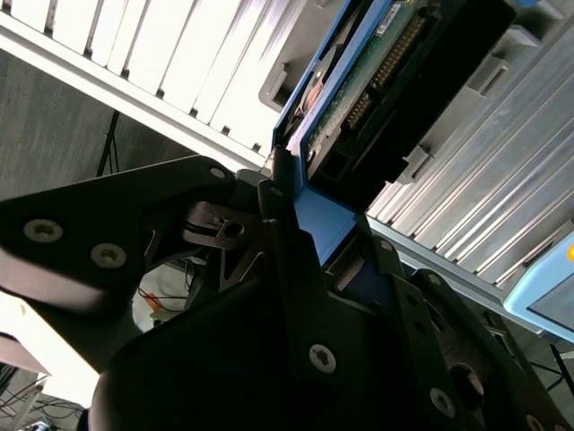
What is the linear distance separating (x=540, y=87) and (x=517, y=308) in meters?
0.29

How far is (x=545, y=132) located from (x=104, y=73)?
48.8cm

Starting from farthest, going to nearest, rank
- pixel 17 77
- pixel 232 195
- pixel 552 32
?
pixel 17 77, pixel 552 32, pixel 232 195

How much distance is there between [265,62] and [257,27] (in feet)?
0.11

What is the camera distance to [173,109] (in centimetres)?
39.1

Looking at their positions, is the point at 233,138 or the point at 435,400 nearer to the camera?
the point at 435,400

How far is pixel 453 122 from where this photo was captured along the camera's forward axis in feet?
1.27

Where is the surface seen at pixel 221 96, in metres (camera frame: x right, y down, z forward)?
(-0.069, -0.126, 0.382)

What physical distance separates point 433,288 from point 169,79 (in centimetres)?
35.1

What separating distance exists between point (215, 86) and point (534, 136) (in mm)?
361

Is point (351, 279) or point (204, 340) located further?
point (351, 279)

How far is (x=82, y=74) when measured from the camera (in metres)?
0.37

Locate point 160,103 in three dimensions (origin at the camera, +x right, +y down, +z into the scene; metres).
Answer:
(-0.137, -0.120, 0.388)

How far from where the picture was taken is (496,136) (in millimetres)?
399

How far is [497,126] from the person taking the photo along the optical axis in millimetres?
393

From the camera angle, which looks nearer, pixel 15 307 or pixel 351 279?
pixel 15 307

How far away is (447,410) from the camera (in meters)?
0.07

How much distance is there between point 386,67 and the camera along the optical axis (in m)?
0.11

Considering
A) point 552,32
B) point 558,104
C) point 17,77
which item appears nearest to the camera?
point 552,32

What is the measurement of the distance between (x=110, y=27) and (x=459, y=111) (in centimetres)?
36.9

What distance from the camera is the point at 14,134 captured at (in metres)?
1.22

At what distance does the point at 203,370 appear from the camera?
61mm

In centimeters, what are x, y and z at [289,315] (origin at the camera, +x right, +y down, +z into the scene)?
(0.1, 2.1, 7.2)
